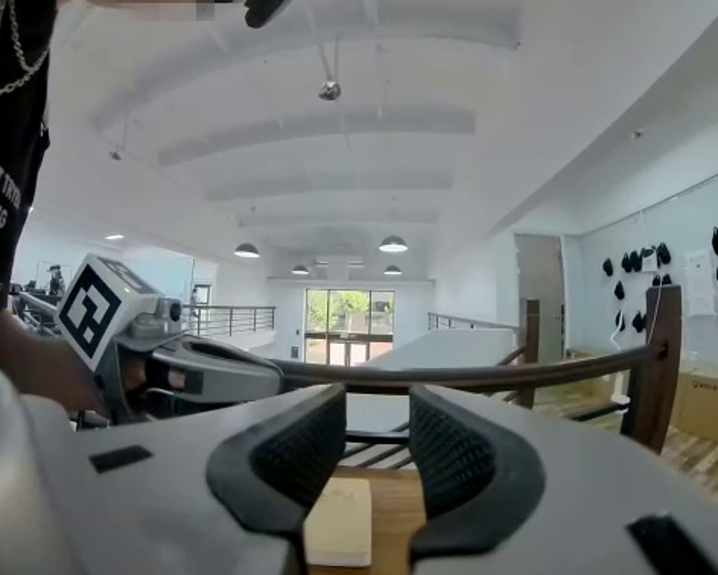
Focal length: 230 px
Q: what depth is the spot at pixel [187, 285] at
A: Approx. 198.9 in
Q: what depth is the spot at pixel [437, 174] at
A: Approx. 142.8 in
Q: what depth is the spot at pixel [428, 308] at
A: Approx. 212.4 in
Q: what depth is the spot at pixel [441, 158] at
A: Approx. 125.9 in
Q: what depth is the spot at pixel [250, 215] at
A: Approx. 203.5 in
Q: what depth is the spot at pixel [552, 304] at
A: Approx. 111.4 in
